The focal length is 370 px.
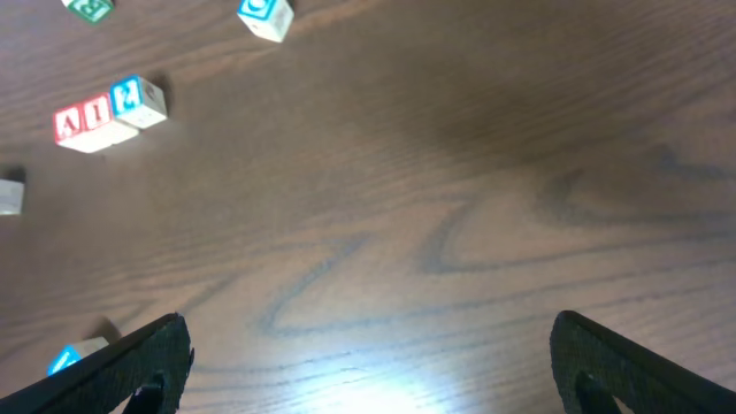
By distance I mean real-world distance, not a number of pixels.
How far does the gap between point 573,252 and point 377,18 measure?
23.5 cm

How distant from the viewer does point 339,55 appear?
31.1 centimetres

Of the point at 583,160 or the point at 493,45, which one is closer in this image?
the point at 583,160

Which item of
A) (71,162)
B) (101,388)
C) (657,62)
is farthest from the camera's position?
(71,162)

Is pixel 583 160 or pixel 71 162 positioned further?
pixel 71 162

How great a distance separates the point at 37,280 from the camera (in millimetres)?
343

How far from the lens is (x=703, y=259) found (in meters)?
0.236

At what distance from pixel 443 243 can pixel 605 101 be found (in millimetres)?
152

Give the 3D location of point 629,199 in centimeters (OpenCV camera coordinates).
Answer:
(17.9, -0.4, 24.9)

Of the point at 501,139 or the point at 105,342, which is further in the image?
the point at 105,342

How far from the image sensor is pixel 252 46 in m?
0.330

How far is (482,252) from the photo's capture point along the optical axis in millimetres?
265

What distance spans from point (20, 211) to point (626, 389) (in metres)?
0.482

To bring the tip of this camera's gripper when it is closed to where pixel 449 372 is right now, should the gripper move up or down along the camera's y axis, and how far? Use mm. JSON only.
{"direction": "down", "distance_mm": 81}

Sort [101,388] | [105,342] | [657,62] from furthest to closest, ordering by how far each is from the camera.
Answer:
[105,342]
[657,62]
[101,388]

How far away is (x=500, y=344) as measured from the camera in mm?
254

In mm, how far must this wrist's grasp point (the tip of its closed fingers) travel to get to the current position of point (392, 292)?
183

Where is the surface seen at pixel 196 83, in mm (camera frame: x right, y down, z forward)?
(-153, -111, 338)

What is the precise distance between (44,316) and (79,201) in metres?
0.108

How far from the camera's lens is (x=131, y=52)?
0.358m

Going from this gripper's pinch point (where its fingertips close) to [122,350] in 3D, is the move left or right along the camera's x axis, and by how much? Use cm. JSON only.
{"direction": "left", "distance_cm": 4.7}

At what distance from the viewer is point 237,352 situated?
0.961ft

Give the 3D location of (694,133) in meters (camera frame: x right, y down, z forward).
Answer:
(0.220, -0.048, 0.247)

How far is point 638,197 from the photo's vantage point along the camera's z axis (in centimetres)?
24.8

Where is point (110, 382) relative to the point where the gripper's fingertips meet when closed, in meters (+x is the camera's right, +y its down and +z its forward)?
(-0.046, -0.003, -0.027)

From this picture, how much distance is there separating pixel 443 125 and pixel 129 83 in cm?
26.3

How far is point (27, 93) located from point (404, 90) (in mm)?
388
